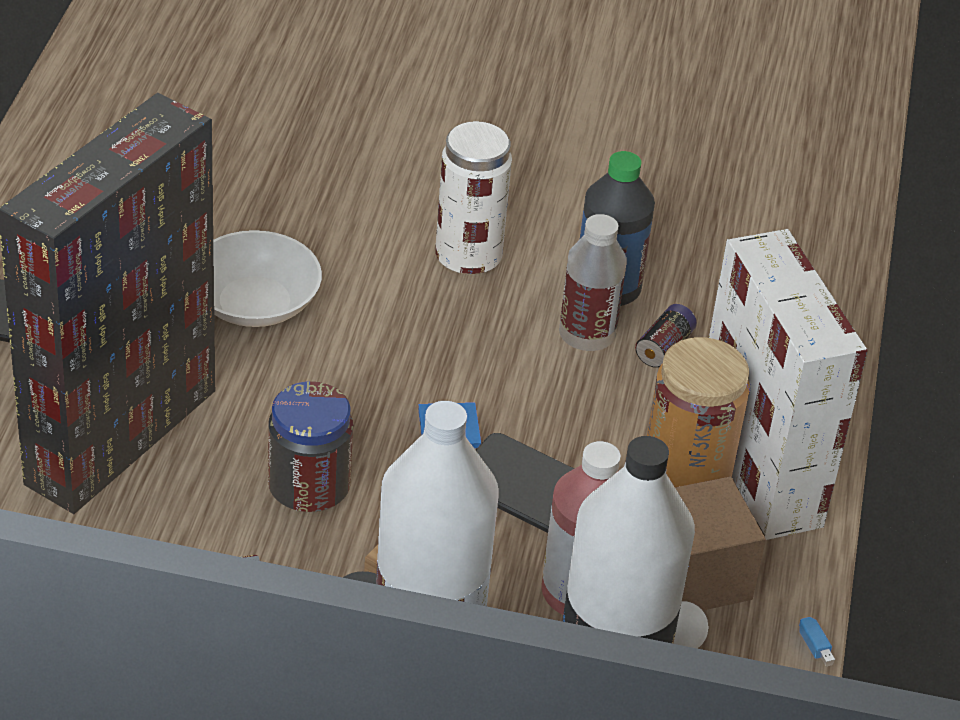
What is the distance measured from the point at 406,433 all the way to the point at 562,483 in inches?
9.70

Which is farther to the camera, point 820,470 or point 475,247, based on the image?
point 475,247

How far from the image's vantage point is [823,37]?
2633 mm

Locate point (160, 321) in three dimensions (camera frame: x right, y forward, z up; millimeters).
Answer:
(-273, 2018, 33)

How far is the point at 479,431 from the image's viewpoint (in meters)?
2.146

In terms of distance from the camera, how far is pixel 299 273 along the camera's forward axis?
226.1 cm

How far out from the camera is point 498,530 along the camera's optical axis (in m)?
2.059

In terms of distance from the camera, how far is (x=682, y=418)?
6.581 ft

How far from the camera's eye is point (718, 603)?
2.007 metres

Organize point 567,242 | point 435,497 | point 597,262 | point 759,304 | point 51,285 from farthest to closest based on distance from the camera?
point 567,242, point 597,262, point 759,304, point 51,285, point 435,497

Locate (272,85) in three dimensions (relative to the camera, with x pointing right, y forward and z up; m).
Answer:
(-0.220, 2.500, 0.291)

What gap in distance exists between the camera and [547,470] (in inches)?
82.84

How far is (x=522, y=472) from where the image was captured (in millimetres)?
2100

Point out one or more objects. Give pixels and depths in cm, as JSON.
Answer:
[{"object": "jar", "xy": [310, 446], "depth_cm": 200.2}, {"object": "box", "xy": [787, 379], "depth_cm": 196.1}]

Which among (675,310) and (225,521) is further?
(675,310)

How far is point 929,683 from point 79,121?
1241 millimetres

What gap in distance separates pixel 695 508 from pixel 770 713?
2.533 ft

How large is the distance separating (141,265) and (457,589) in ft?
1.310
